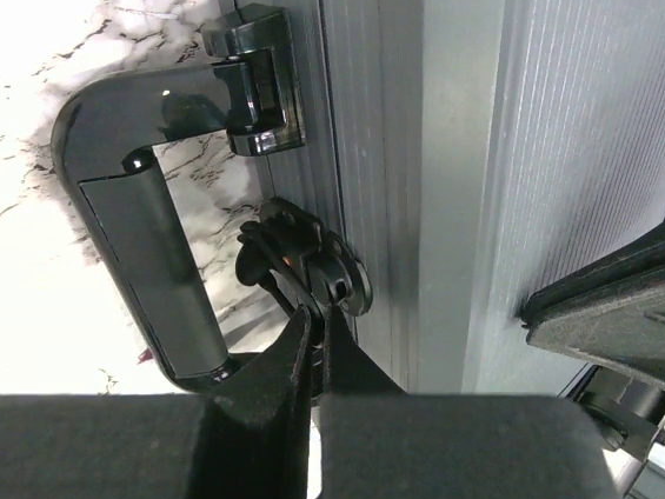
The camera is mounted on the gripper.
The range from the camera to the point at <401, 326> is 0.143 meters.
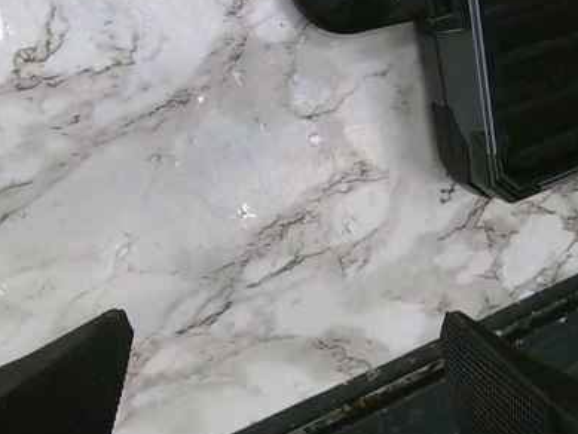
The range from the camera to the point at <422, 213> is 0.317 meters.
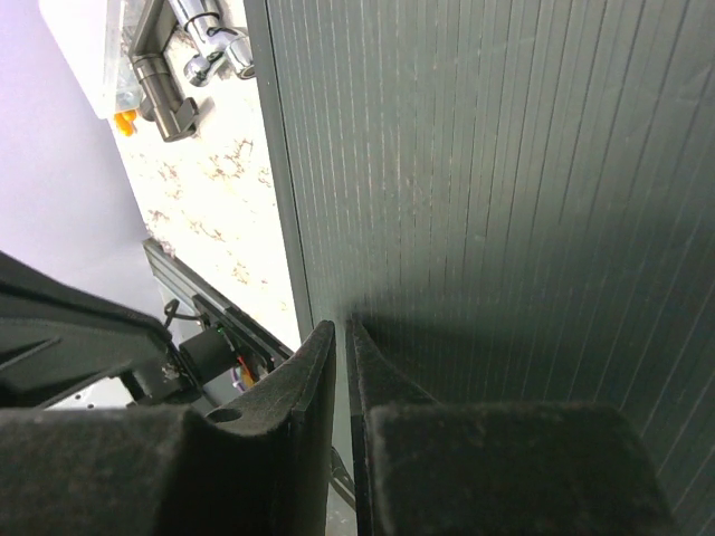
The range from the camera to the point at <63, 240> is 0.672 meters.
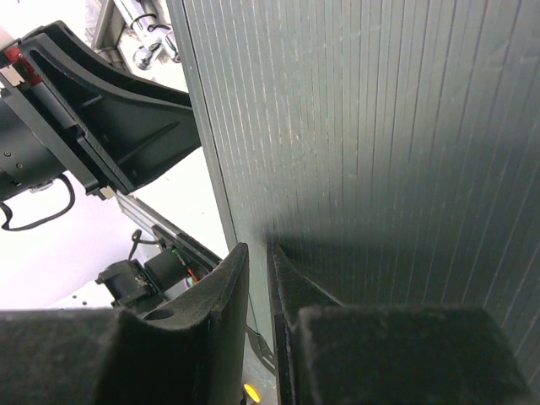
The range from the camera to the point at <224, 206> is 0.166 meters.
